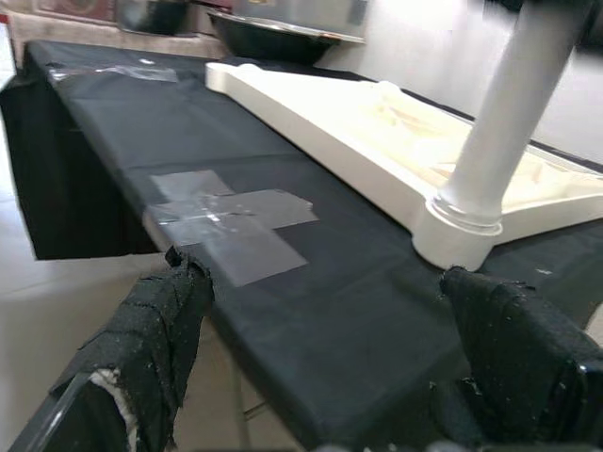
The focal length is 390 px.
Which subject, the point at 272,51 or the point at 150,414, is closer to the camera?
the point at 150,414

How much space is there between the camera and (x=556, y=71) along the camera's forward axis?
0.209 m

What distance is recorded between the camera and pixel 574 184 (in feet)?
1.347

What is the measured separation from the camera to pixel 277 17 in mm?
865

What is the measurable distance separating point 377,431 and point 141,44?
3.469 feet

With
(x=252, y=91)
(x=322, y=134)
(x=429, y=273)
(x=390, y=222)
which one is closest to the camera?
(x=429, y=273)

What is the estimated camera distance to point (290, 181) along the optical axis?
0.335 m

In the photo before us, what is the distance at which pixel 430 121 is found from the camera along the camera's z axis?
0.540 m

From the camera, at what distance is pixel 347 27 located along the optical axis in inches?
37.39

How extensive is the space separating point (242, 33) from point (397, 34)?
0.372 metres

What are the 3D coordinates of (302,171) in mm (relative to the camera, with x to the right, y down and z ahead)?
(-2, -52, 358)

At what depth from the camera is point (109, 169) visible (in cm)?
32.5

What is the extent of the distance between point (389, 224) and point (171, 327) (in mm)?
244

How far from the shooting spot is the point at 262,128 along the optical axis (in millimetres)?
446

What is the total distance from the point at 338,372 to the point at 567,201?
0.985ft

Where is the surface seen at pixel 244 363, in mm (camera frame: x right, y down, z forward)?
(-29, 64, 182)

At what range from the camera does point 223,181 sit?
12.23 inches

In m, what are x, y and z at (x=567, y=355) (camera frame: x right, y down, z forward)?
(0.044, 0.021, 0.064)

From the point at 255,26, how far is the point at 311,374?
85.4cm

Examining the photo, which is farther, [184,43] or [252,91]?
[184,43]

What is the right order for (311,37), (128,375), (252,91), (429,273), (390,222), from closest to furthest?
(128,375), (429,273), (390,222), (252,91), (311,37)

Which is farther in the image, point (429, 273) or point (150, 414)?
point (429, 273)

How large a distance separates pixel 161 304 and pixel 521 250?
30.8cm
